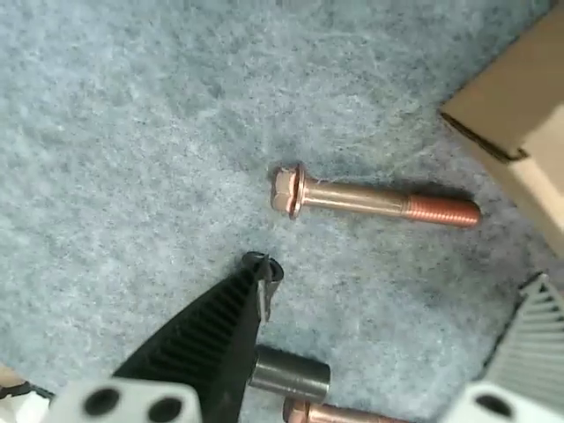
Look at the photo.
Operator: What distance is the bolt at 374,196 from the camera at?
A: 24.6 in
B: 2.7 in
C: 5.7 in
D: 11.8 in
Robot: C
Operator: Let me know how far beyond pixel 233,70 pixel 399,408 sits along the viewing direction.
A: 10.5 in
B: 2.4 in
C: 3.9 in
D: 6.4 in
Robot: B
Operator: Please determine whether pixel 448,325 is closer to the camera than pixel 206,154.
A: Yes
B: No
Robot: B
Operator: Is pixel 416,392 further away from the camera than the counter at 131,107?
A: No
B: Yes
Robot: B
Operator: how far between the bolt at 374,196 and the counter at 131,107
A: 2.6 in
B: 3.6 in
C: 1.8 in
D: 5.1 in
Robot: B
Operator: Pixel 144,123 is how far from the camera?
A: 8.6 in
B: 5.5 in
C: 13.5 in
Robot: B
